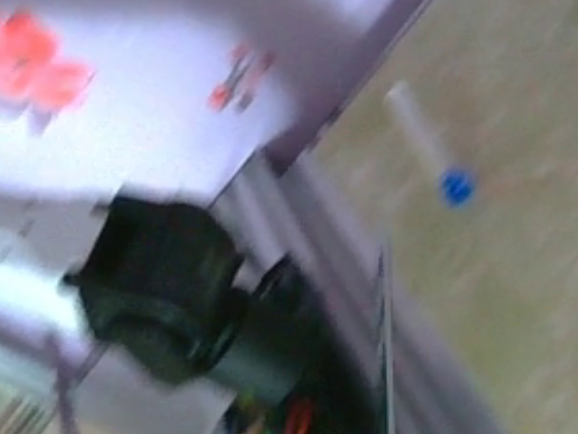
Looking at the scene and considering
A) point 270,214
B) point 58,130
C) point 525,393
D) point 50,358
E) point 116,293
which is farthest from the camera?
point 50,358

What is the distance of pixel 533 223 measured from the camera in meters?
0.405

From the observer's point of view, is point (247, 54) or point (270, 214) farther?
point (247, 54)

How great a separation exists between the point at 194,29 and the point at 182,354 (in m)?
0.383

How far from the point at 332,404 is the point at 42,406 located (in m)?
0.482

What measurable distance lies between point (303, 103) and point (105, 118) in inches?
7.18

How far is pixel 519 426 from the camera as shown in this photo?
344 millimetres

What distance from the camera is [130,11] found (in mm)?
708

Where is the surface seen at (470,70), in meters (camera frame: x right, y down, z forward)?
(0.124, -0.100, 0.538)

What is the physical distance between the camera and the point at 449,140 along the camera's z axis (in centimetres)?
51.1

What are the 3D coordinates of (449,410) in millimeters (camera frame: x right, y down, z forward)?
(79, 95, 391)

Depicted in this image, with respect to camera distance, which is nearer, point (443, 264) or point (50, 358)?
point (443, 264)

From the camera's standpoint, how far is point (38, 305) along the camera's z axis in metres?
0.432

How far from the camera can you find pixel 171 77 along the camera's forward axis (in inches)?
29.10

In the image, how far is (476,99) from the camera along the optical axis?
0.511 metres

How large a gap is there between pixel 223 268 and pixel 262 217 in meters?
0.250

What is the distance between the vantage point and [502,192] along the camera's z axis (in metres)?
0.439

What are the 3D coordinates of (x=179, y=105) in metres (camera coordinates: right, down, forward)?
(-0.099, -0.103, 0.751)

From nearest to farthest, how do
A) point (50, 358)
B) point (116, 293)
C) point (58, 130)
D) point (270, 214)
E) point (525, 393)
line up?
point (525, 393)
point (116, 293)
point (270, 214)
point (58, 130)
point (50, 358)

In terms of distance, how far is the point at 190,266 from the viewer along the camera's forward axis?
42.5cm

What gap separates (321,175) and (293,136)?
0.499 ft

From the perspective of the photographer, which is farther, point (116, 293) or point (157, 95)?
point (157, 95)

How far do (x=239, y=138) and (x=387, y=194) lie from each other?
0.882 feet
